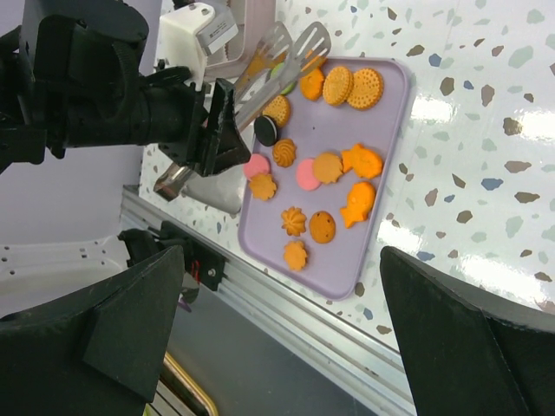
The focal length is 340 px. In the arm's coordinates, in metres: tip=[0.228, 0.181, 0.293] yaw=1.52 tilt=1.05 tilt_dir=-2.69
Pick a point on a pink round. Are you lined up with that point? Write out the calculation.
Pink round: at (307, 181)
Where the gripper would land if lowered straight down: (452, 227)
Offset right in the picture ≈ -0.181 m
Offset up in the picture ≈ 0.058 m
Picture right, in the arm's axes = (cos(yaw), sin(yaw)) = (cos(1.52), sin(1.52)) = (0.051, 0.999)
Picture up, in the arm's axes = (-sin(yaw), cos(yaw)) = (-0.999, 0.051)
Move = offset right × picture right + offset up × picture up = -0.181 × (0.051, 0.999) + 0.058 × (-0.999, 0.051) = (-0.067, -0.178) m
Goal = tip + move = (0.228, 0.181) + (-0.067, -0.178) = (0.161, 0.003) m
Length of the move = √((-0.067)² + (-0.178)²) = 0.190 m
Lined up (within 0.02 m)? 0.190 ≥ 0.02, so no
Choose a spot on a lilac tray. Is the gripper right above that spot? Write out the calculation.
Lilac tray: at (321, 127)
Where the gripper would land if lowered straight down: (452, 227)
Offset right in the picture ≈ -0.162 m
Offset up in the picture ≈ 0.130 m
Picture right, in the arm's axes = (cos(yaw), sin(yaw)) = (cos(1.52), sin(1.52)) = (0.051, 0.999)
Picture up, in the arm's axes = (-sin(yaw), cos(yaw)) = (-0.999, 0.051)
Move = offset right × picture right + offset up × picture up = -0.162 × (0.051, 0.999) + 0.130 × (-0.999, 0.051) = (-0.138, -0.155) m
Goal = tip + move = (0.228, 0.181) + (-0.138, -0.155) = (0.090, 0.026) m
Length of the move = √((-0.138)² + (-0.155)²) = 0.208 m
Lined up (within 0.02 m)? 0.208 ≥ 0.02, so no
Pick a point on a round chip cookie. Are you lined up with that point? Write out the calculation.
Round chip cookie: at (367, 93)
Where the gripper would land if lowered straight down: (452, 227)
Offset right in the picture ≈ -0.088 m
Offset up in the picture ≈ 0.158 m
Picture right, in the arm's axes = (cos(yaw), sin(yaw)) = (cos(1.52), sin(1.52)) = (0.051, 0.999)
Picture up, in the arm's axes = (-sin(yaw), cos(yaw)) = (-0.999, 0.051)
Move = offset right × picture right + offset up × picture up = -0.088 × (0.051, 0.999) + 0.158 × (-0.999, 0.051) = (-0.162, -0.080) m
Goal = tip + move = (0.228, 0.181) + (-0.162, -0.080) = (0.066, 0.101) m
Length of the move = √((-0.162)² + (-0.080)²) = 0.181 m
Lined up (within 0.02 m)? 0.181 ≥ 0.02, so no
